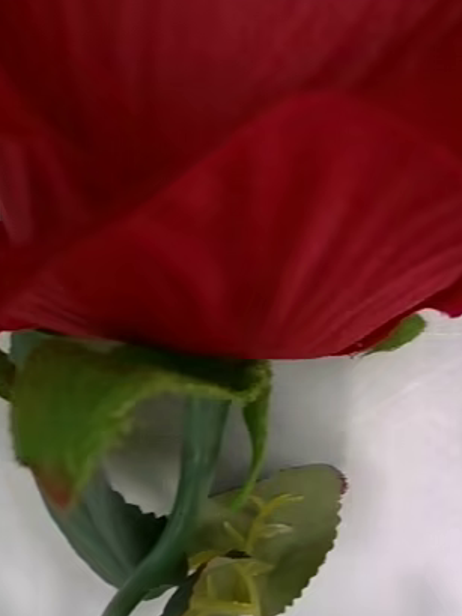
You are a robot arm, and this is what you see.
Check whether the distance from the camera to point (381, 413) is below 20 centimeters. Yes
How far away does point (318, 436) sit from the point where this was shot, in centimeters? 11.3 centimeters
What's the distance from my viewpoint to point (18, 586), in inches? 4.9 inches
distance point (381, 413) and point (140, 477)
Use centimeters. 4.8 centimeters
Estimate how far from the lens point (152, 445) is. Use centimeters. 11.5 centimeters
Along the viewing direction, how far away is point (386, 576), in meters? 0.123 meters
